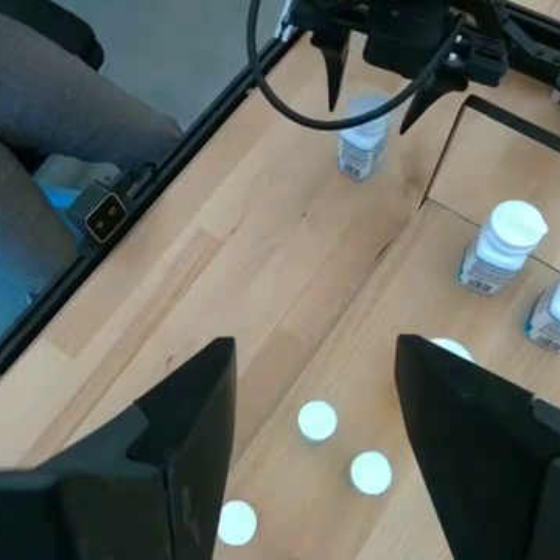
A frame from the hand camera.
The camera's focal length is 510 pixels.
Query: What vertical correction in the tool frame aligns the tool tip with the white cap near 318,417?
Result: Move 154 mm down.
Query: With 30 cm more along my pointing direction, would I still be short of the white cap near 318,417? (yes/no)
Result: No.
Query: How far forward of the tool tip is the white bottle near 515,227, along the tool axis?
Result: 259 mm from the fingertips.
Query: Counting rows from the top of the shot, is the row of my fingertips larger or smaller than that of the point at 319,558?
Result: The row number is smaller for the fingertips.
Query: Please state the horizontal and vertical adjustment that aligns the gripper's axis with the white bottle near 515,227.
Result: Go 165 mm right and 37 mm down.
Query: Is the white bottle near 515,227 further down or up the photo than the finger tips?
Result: The white bottle near 515,227 is further up in the photo.
